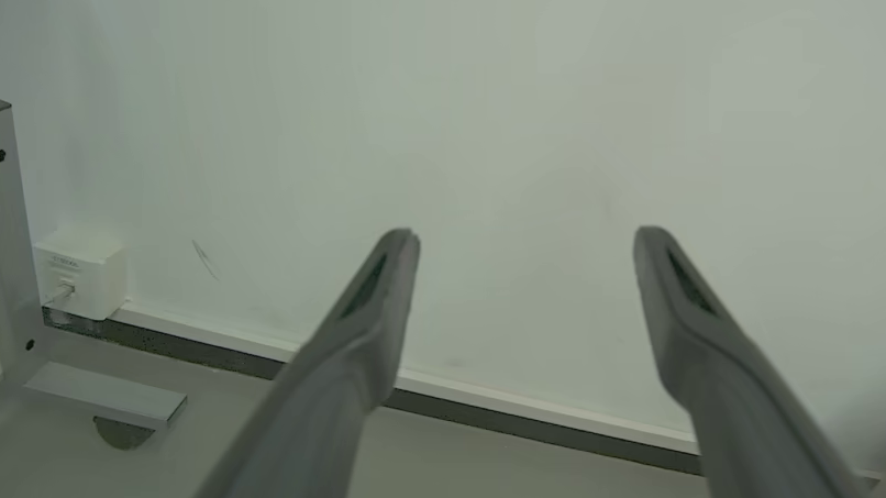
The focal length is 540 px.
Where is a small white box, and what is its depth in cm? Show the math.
Location: (78, 256)
Opposite edges: (80, 232), (80, 316)
Size in the image = 316 - 232 = 84 px
Actual size ≈ 10.6 cm
Distance = focal length × actual size / size in the image = 540 × 10.6 / 84 = 68.1 cm
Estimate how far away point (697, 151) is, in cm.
58.9
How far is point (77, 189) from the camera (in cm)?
64.9
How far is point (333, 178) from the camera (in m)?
0.625
